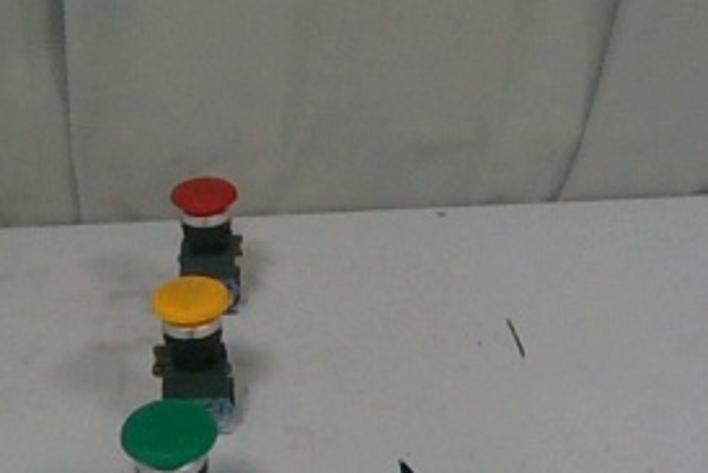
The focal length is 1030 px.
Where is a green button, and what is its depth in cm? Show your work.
Position in the image: (166, 432)
Edges: (122, 434), (215, 434)
Apparent span = 215 - 122 = 93 px
Physical span ≈ 3.6 cm
Distance from the camera = focal length · physical span / apparent span = 1030 · 3.6 / 93 = 39.9 cm
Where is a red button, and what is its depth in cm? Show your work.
Position in the image: (208, 195)
Edges: (171, 196), (236, 196)
Apparent span = 236 - 171 = 65 px
Physical span ≈ 3.6 cm
Distance from the camera = focal length · physical span / apparent span = 1030 · 3.6 / 65 = 57.0 cm
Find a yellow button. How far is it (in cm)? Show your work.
Position in the image: (195, 298)
Edges: (153, 302), (228, 302)
Apparent span = 228 - 153 = 75 px
Physical span ≈ 3.6 cm
Distance from the camera = focal length · physical span / apparent span = 1030 · 3.6 / 75 = 49.4 cm
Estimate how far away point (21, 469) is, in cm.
49.9
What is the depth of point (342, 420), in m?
0.523
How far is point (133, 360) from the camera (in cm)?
57.1
